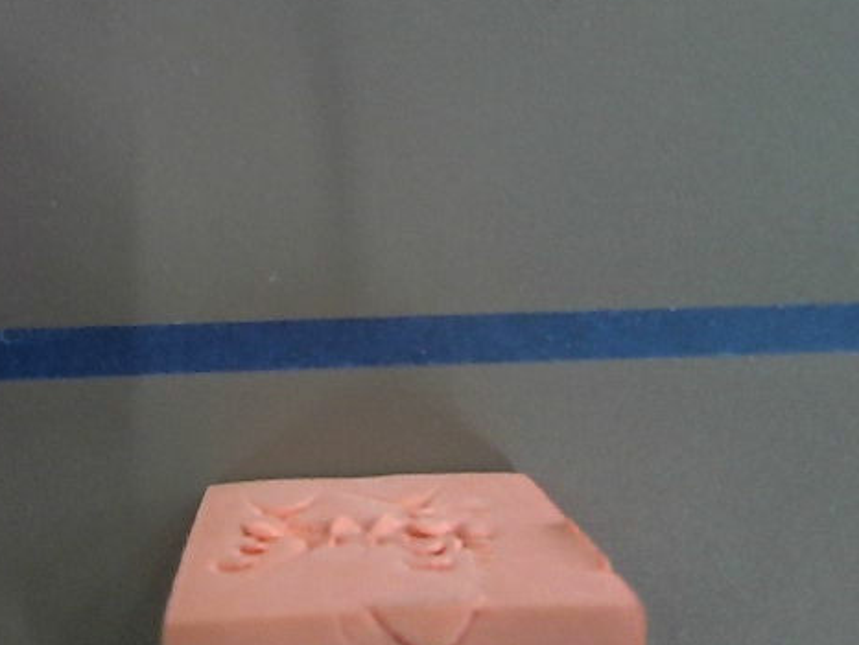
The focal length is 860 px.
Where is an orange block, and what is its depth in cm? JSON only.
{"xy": [415, 583], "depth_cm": 11.5}
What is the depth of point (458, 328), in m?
0.169
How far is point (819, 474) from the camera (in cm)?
17.4
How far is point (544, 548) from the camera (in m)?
0.127
